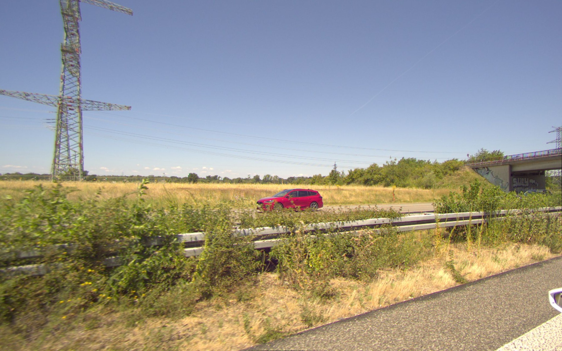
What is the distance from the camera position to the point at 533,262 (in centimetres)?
537

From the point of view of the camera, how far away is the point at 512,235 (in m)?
7.44

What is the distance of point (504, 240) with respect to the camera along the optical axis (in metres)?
6.69

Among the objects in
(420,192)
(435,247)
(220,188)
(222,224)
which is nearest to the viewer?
(222,224)

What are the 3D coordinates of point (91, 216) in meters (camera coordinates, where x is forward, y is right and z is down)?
(3.21, -2.14, 0.42)

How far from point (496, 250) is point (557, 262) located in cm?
104

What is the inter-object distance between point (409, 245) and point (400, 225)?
0.72 metres

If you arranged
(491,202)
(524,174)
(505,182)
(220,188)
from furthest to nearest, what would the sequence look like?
(524,174), (505,182), (220,188), (491,202)

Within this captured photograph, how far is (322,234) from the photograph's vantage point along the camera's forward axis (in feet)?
15.6

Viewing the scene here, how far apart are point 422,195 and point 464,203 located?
114 feet

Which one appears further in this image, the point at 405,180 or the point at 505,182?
the point at 405,180

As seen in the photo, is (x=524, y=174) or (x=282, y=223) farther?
(x=524, y=174)

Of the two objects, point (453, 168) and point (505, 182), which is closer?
point (505, 182)

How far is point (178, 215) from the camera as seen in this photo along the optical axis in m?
3.89

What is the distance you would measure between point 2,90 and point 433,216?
102 meters

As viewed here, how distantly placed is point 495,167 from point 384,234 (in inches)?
2521

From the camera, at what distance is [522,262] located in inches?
216

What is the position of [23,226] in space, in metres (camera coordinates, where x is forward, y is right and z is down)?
(2.92, -2.63, 0.47)

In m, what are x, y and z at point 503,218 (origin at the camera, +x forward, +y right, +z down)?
(7.48, 5.71, 1.02)

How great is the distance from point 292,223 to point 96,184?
28.8 m

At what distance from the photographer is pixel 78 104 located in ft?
262

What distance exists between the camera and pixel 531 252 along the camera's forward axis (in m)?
5.98

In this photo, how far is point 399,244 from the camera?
208 inches
